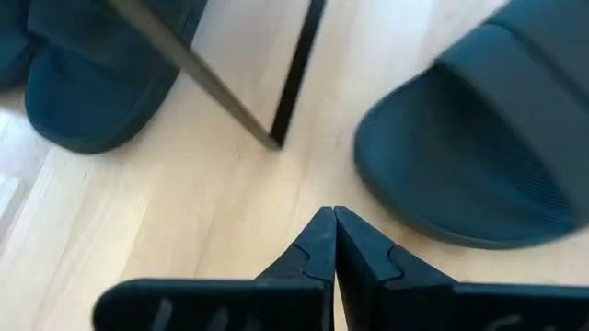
Q1. Calculate the gripper-frame translation, excluding approach, that aligns the gripper with the dark slide near column 510, row 76. I need it in cm.
A1. right 7.8, up 4.9

Q2. what's the forward distance to the dark slide near column 510, row 76 from the fingertips along the gripper's pointing direction
I need it in cm. Number only.
A2. 3.2

